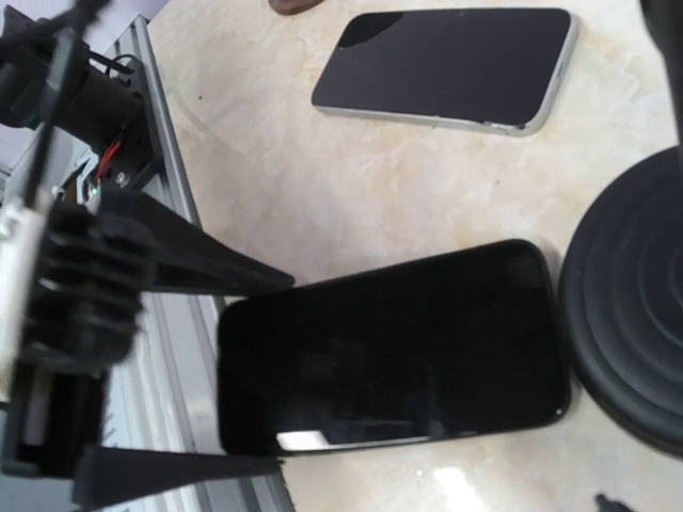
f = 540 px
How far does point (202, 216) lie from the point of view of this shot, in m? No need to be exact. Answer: 0.35
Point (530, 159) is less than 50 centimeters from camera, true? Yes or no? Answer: Yes.
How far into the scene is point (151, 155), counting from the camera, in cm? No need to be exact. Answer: 41
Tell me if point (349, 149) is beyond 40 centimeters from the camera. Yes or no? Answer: No.
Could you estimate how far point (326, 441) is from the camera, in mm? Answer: 215
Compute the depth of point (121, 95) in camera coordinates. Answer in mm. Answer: 450
